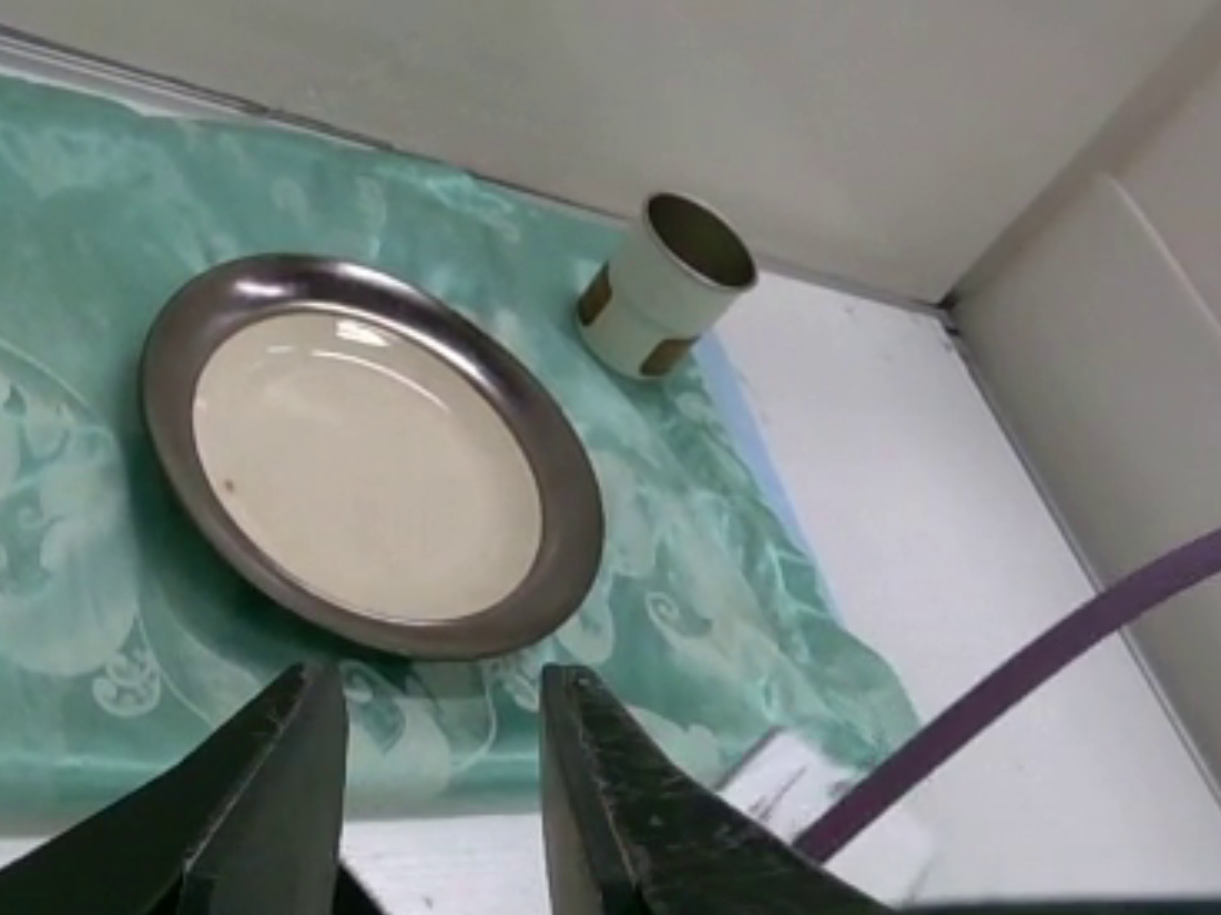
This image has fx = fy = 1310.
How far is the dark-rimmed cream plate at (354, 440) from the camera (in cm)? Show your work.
Actual span ≈ 22.1 cm
Edges: (158, 317), (581, 600)
Apparent span = √((581 - 158)² + (600 - 317)²) = 509 px
Distance from the camera = focal length × actual span / apparent span = 1310 × 22.1 / 509 = 56.9 cm
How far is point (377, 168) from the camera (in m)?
0.703
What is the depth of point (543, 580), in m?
0.589
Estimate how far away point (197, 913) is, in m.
0.083
